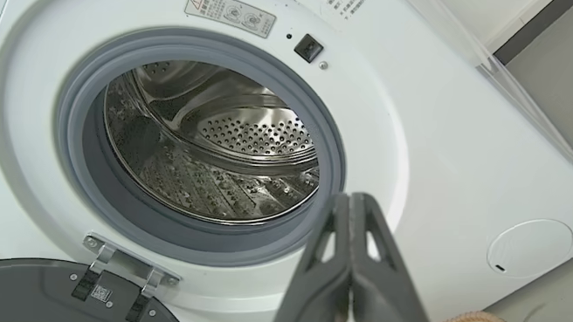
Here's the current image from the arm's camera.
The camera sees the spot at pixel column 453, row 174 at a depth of 48.0 cm.
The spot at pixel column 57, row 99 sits 50.7 cm from the camera.
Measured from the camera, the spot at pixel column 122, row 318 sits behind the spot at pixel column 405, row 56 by 18.2 cm.
